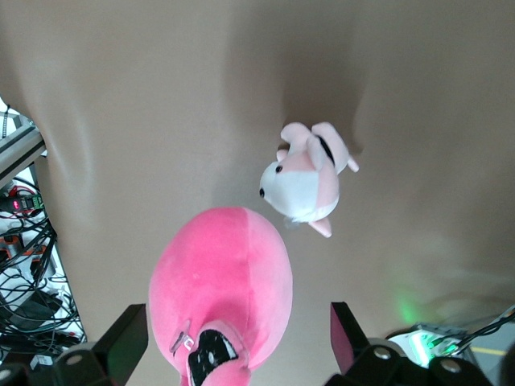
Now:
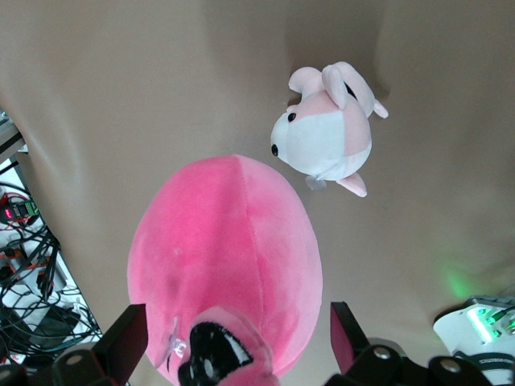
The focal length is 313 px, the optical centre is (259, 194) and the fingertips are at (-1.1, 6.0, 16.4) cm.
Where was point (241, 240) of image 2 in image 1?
[240, 276]
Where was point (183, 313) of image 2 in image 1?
[193, 319]
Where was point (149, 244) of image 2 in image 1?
[175, 266]
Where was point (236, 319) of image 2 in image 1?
[230, 330]
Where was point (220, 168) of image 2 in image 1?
[233, 220]
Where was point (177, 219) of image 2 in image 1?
[198, 252]
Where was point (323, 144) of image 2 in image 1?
[301, 195]
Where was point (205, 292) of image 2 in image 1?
[211, 307]
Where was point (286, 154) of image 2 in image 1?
[270, 197]
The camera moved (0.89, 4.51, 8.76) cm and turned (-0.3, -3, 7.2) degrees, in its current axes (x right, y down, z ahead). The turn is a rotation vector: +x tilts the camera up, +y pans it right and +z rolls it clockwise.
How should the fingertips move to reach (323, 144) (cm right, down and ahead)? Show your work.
In image 1: (301, 195)
Lens distortion: small
Without the rotation = (301, 195) rotated by (0.3, 3, -7.2) degrees = (317, 187)
Shift in y = 187 - 144 = 43 px
Pixels from centre = 187 - 194 = -7 px
Depth = (focal length · move down - pixels from centre · move ahead) / shift = (313 · 4.51 - (-7) · 8.76) / 43 = (1411.63 - (-61.32)) / 43 = 1472.95 / 43 = 34.3 cm
Right of the camera = (x - centre x) · depth / focal length = (323 - 259) · 34.3 / 313 = 7.0 cm
Down from the camera = (y - centre y) · depth / focal length = (144 - 194) · 34.3 / 313 = -5.5 cm
From the fingertips = (right, down, depth) - fingertips = (7.0, -5.5, 34.3) - (-1.1, 6.0, 16.4) = (8.1, -11.5, 17.9) cm
Between the fingers? no
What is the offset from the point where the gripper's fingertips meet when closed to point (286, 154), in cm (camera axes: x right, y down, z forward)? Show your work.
In image 1: (270, 197)
Lens distortion: small
Without the rotation = (270, 197) rotated by (0.3, 3, -7.2) degrees = (287, 193)
Shift in y = 193 - 154 = 39 px
Pixels from centre = 193 - 194 = -1 px
Depth = (focal length · move down - pixels from centre · move ahead) / shift = (313 · 4.51 - (-1) · 8.76) / 39 = (1411.63 - (-8.76)) / 39 = 1420.39 / 39 = 36.4 cm
Right of the camera = (x - centre x) · depth / focal length = (286 - 259) · 36.4 / 313 = 3.1 cm
Down from the camera = (y - centre y) · depth / focal length = (154 - 194) · 36.4 / 313 = -4.7 cm
From the fingertips = (right, down, depth) - fingertips = (3.1, -4.7, 36.4) - (-1.1, 6.0, 16.4) = (4.2, -10.7, 20.0) cm
Between the fingers? no
